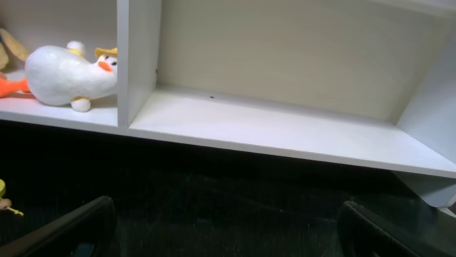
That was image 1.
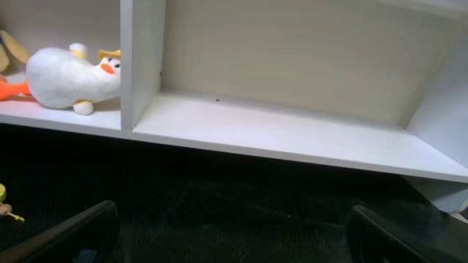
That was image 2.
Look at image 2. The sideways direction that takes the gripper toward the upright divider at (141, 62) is left.
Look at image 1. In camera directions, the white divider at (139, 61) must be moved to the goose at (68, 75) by 7 centimetres to the left, 3 centimetres down and 3 centimetres back.
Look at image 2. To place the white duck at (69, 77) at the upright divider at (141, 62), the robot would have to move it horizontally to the right in the image.
